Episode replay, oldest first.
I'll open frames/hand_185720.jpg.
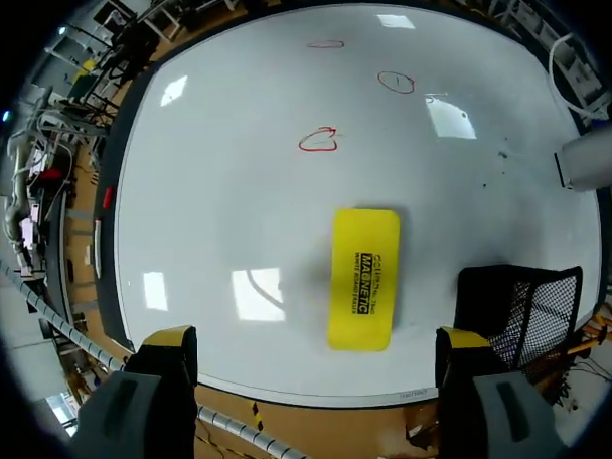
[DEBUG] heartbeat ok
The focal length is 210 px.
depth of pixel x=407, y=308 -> 160 mm.
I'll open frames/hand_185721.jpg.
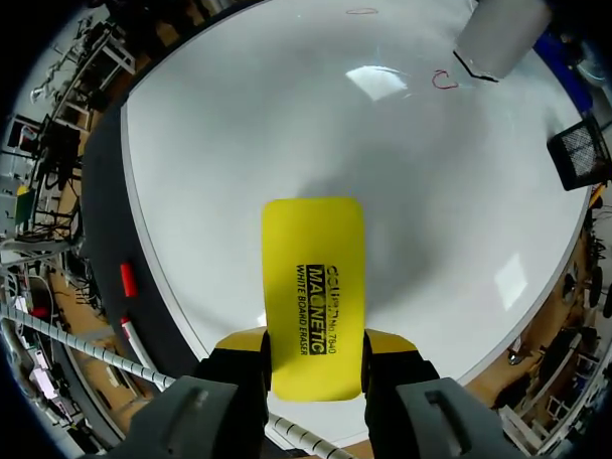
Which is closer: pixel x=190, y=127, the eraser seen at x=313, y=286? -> The eraser seen at x=313, y=286.
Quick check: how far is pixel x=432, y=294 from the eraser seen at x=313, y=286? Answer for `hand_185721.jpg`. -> 109 mm.
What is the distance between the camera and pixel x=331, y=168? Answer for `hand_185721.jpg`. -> 154 mm.
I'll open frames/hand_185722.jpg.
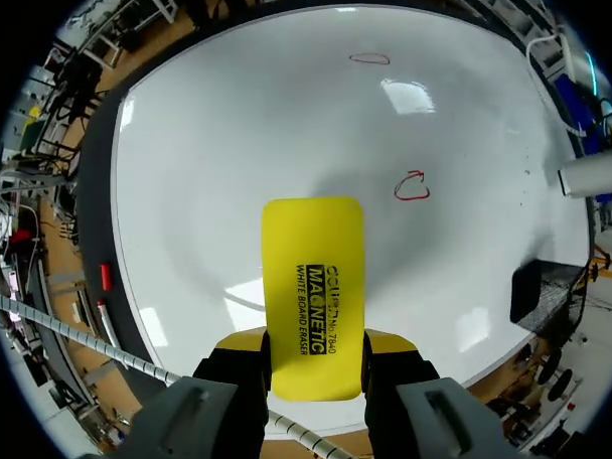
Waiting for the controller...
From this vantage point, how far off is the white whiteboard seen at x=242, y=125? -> 191 mm.
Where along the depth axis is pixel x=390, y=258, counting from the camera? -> 175 mm.
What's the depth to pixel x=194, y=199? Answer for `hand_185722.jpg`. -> 193 mm.
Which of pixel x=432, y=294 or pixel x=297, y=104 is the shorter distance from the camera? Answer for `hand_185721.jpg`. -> Pixel x=432, y=294.
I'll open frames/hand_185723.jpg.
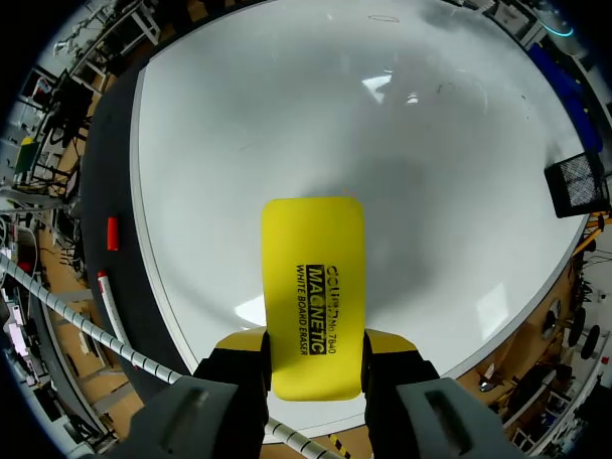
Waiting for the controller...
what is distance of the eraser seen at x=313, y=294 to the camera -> 87 mm.
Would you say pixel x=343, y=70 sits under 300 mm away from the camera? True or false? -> True.
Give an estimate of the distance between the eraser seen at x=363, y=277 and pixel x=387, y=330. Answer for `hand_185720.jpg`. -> 47 mm.
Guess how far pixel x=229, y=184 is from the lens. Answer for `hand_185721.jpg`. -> 166 mm.
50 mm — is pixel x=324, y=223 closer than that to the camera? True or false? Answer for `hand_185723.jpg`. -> False.
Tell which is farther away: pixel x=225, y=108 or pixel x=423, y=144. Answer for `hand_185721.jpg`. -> Pixel x=225, y=108.
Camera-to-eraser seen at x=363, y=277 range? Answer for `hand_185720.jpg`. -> 145 mm.
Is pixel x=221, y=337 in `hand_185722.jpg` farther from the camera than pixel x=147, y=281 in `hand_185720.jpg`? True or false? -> False.
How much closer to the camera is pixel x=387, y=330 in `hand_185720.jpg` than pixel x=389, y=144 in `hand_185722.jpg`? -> 40 mm.
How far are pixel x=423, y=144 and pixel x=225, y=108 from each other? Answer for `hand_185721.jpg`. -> 185 mm.
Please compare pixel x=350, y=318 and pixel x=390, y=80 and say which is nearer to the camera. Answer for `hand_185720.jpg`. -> Pixel x=350, y=318.
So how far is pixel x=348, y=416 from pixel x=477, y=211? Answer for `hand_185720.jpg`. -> 252 mm.
